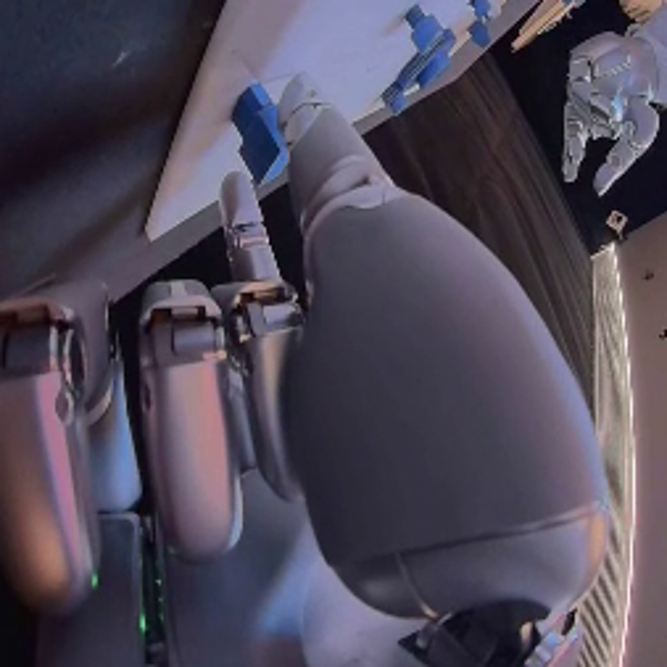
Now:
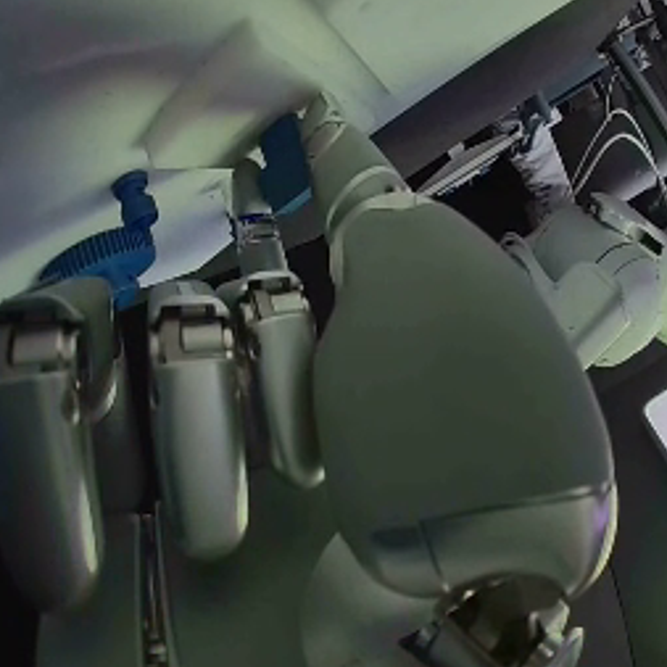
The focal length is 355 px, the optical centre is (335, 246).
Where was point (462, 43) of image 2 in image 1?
out of view
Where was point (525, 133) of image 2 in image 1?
out of view
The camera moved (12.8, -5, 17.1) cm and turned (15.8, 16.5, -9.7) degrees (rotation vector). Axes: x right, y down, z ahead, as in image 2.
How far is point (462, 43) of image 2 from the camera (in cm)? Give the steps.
Same point in image 1: out of view, so can't triangulate
Depth by eye ≈ 16.0 cm
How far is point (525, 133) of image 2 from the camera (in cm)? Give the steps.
Same point in image 1: out of view, so can't triangulate
Depth by eye ≈ 131.8 cm
